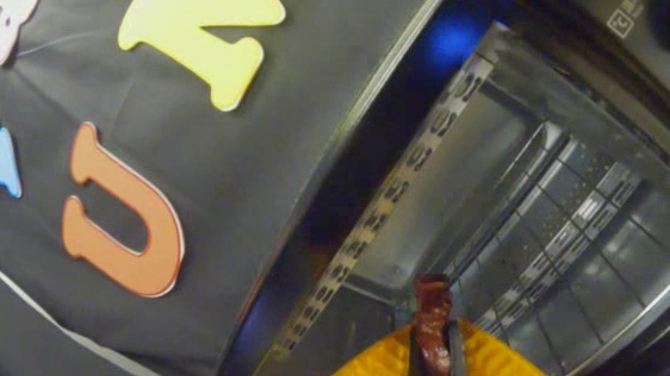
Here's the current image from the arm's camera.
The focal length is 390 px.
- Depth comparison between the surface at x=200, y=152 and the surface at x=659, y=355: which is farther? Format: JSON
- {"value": "surface at x=200, y=152"}
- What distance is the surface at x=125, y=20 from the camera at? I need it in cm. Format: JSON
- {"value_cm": 50.2}
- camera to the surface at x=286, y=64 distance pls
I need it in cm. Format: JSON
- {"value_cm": 48.5}
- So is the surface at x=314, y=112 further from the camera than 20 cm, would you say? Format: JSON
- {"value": true}
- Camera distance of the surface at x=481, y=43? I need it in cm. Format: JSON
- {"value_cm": 8.2}
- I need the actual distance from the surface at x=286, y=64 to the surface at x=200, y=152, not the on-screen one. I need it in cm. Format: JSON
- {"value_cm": 19.2}
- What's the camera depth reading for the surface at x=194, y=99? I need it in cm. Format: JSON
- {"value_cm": 52.2}
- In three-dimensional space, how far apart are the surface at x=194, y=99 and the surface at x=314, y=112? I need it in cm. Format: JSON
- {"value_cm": 18.6}
